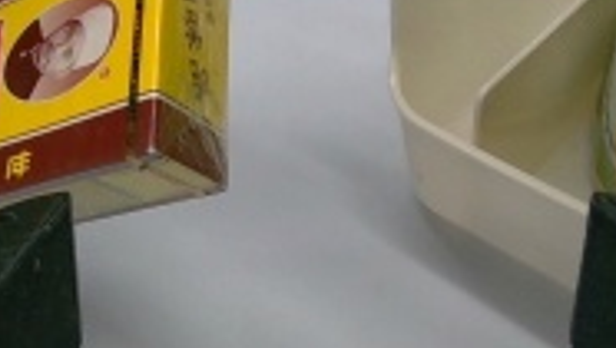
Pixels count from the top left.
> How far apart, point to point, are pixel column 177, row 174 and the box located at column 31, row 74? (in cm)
4.2 centimetres.
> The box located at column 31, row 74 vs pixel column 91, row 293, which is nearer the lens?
The box located at column 31, row 74.
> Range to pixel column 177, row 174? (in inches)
5.1 inches.
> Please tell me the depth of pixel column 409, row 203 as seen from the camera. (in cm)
25.2 centimetres.
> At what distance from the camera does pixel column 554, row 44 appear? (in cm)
20.9 centimetres.
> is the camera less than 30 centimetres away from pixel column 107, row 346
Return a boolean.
True
